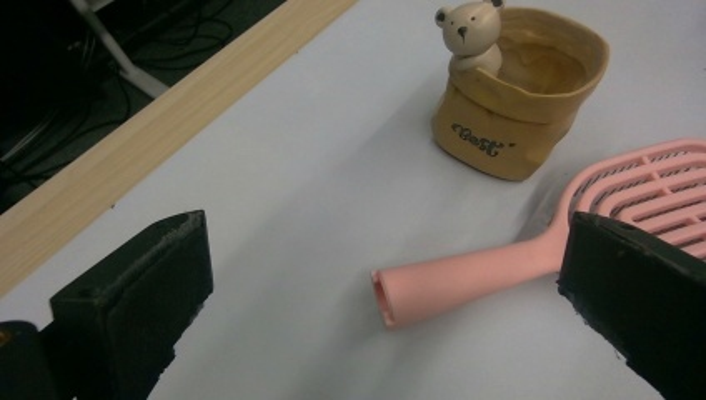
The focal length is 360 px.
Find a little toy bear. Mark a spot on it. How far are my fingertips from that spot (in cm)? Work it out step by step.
Where the fingertips would meet: pixel (383, 223), depth ~ 11.4 cm
Little toy bear: pixel (468, 22), depth ~ 17.4 cm
Forward = object depth - fingertip depth = 17.4 - 11.4 = 6.0 cm
Right of the fingertips ~ 4.6 cm
Down from the fingertips ~ -9.3 cm
Straight-line distance = sqrt(forward**2 + right**2 + down**2) = sqrt(6.0**2 + 4.6**2 + (-9.3)**2) = 12.0 cm
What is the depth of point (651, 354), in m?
0.068
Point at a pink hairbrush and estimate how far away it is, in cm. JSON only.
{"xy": [640, 187], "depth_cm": 19.2}
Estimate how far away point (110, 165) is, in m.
0.316
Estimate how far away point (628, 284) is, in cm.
7.1
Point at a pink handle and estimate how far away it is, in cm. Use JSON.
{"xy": [422, 289], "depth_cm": 17.8}
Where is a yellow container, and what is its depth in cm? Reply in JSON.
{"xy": [507, 114], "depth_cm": 19.3}
